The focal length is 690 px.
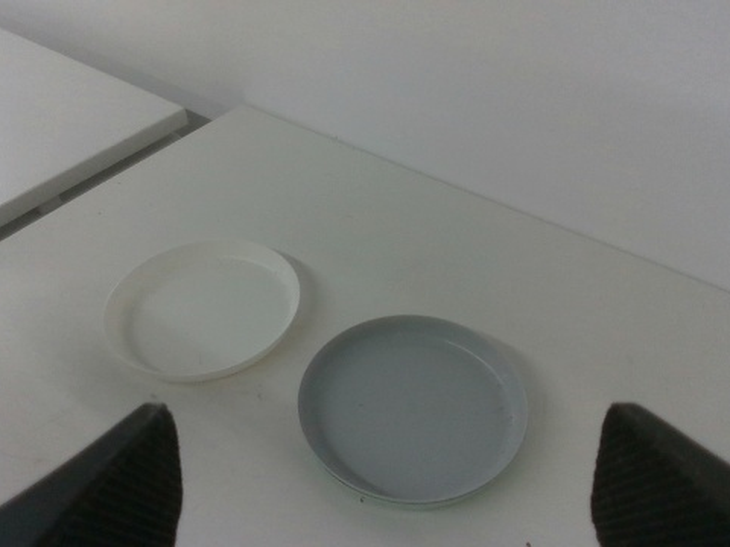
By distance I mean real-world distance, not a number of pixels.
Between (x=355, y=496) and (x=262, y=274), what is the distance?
10.32 inches

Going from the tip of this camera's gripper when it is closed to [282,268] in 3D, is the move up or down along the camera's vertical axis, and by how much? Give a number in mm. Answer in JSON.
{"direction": "up", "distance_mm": 38}

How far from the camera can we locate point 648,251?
2.262 feet

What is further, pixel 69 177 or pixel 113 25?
pixel 113 25

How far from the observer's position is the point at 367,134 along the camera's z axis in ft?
2.761

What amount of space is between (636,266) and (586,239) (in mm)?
58

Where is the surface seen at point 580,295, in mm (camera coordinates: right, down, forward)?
(205, 21, 663)

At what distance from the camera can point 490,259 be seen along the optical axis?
0.706 metres

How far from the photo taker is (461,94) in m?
0.724

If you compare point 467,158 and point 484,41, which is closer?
point 484,41

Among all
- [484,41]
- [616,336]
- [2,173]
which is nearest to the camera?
[616,336]

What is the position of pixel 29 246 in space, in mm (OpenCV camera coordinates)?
(-361, -29, 732)

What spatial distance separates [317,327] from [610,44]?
35.6 cm

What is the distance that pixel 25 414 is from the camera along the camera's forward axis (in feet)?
1.865

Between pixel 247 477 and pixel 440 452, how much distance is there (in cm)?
15.0

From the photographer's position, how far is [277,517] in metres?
0.497

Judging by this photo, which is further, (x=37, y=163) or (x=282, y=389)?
(x=37, y=163)

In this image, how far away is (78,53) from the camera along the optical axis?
1162mm

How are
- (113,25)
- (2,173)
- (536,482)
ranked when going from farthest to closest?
(113,25) > (2,173) > (536,482)

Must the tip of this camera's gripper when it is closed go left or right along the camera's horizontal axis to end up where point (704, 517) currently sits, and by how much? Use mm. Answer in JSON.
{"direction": "right", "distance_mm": 39}

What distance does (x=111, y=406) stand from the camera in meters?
0.572

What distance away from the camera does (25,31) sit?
1.232m

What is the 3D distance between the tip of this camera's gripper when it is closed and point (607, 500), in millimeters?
37

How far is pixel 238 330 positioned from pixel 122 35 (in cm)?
64.7

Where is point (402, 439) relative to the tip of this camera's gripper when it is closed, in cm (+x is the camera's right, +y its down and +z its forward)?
(2.6, 9.8, 42.3)

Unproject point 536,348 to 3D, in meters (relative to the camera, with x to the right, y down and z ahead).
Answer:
(0.151, 0.067, 0.615)

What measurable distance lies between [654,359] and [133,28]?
0.852m
